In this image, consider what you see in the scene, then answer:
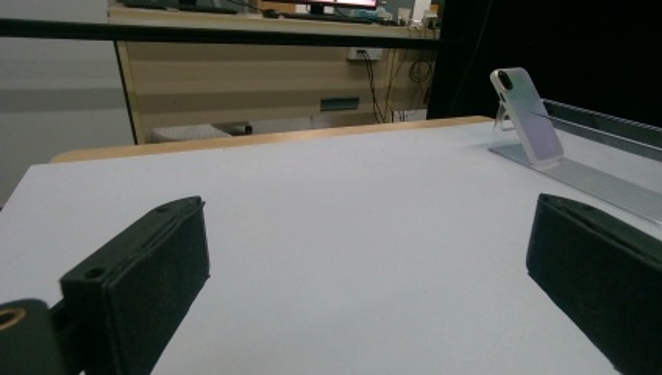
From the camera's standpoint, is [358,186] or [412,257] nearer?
[412,257]

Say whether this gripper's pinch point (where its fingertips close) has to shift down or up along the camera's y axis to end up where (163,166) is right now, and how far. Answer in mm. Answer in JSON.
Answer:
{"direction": "up", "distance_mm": 31}

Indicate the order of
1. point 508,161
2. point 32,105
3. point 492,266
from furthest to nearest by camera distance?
point 32,105 > point 508,161 > point 492,266

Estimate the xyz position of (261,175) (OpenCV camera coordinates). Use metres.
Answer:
(-0.078, -0.013, 0.378)

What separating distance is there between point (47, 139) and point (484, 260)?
4.770ft

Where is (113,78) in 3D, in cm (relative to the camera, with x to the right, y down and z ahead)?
(-77.2, -38.4, 118.9)

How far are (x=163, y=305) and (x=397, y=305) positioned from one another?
0.586 ft

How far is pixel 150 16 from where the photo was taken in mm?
1161

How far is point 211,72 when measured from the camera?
1.342m

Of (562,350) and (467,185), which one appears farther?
(467,185)

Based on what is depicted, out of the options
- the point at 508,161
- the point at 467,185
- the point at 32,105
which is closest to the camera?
the point at 467,185

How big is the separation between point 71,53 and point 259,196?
118.4cm

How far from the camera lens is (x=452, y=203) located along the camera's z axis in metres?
0.353

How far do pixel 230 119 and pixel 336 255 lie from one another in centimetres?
133.0

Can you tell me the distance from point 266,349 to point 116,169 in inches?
11.31

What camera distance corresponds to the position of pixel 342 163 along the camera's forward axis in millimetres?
427

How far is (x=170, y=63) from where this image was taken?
4.143 ft

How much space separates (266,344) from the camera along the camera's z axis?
0.190 m

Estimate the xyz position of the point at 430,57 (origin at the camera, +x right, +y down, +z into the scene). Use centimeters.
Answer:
(49.2, -64.9, 168.2)

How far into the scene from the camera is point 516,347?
0.199m

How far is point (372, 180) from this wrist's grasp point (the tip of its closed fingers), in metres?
0.278

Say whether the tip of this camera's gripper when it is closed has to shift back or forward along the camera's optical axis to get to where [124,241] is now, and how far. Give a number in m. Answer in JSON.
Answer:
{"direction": "back", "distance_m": 0.045}

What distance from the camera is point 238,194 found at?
0.339 m

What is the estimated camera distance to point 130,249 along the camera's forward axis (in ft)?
0.213

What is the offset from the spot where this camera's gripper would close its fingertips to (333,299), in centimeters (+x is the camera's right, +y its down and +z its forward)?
(-0.8, 6.6, 11.0)

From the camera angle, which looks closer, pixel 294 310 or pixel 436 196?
pixel 294 310

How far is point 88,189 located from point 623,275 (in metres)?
0.388
